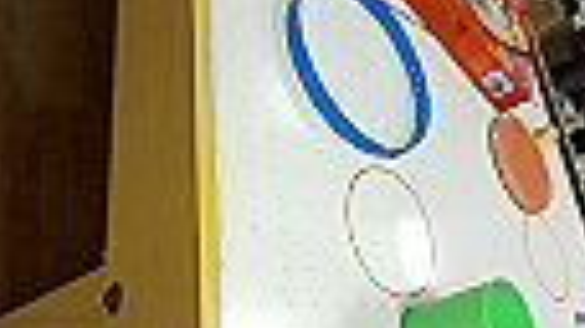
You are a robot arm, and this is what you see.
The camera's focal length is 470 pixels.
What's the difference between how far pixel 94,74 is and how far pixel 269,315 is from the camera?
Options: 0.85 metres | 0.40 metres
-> 0.85 metres
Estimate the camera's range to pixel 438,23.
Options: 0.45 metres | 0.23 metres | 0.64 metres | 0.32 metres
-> 0.64 metres
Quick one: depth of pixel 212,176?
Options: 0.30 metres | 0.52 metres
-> 0.30 metres
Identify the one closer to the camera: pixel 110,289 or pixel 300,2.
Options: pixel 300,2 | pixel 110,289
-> pixel 110,289
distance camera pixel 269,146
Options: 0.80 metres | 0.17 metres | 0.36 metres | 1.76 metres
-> 0.36 metres
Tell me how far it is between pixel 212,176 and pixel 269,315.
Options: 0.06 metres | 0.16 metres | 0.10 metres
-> 0.10 metres
